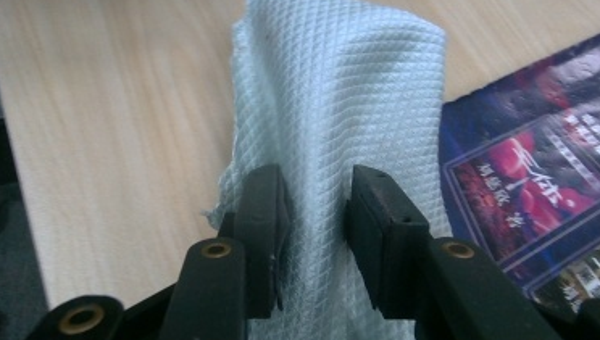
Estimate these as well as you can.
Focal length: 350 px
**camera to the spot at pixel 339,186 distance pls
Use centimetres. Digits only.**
9.0

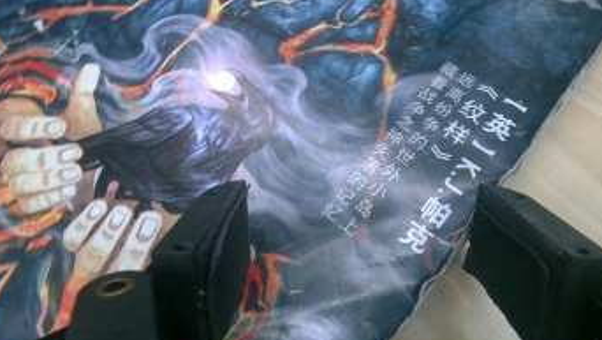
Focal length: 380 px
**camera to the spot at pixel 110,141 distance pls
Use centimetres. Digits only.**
12.1

